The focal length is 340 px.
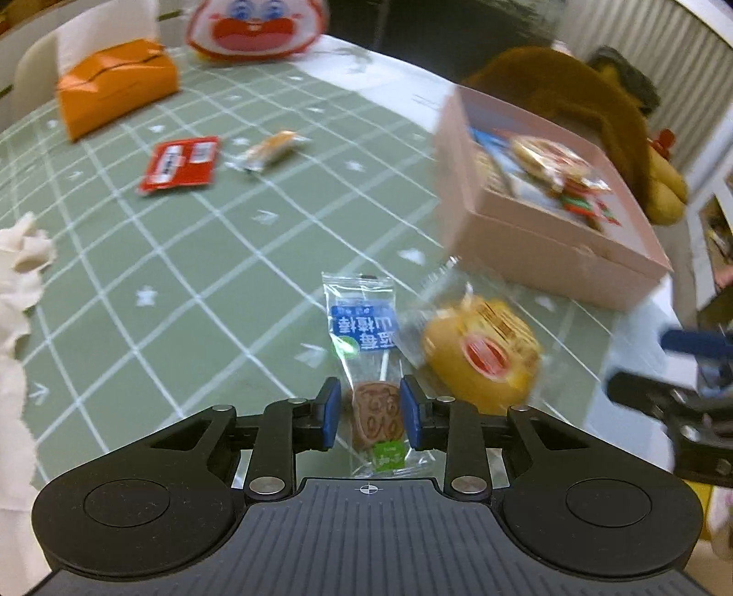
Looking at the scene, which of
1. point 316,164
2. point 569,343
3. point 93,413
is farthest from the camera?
point 316,164

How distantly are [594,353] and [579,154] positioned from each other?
248 millimetres

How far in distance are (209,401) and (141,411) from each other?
40 millimetres

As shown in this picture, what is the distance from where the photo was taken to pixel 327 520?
51 mm

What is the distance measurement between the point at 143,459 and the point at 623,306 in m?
0.34

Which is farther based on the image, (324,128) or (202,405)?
(324,128)

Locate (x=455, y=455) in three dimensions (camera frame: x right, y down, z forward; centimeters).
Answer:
(2.0, 3.5, 7.1)

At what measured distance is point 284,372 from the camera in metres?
0.17

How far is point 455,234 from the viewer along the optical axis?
0.21 metres

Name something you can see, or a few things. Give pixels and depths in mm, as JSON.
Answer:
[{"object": "lollipop", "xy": [376, 415], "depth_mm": 143}, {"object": "pink box", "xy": [540, 248], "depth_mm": 206}]

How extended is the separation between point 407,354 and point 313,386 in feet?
0.17

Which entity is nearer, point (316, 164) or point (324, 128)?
point (316, 164)

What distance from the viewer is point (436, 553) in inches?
1.70

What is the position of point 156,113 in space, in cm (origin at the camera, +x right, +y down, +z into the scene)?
(-23.5, -21.2, 28.8)

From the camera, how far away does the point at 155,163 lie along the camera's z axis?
9.22 inches

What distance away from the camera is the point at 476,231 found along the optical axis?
0.667ft

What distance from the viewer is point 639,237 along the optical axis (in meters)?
0.24

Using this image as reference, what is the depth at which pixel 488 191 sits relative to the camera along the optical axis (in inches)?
7.13
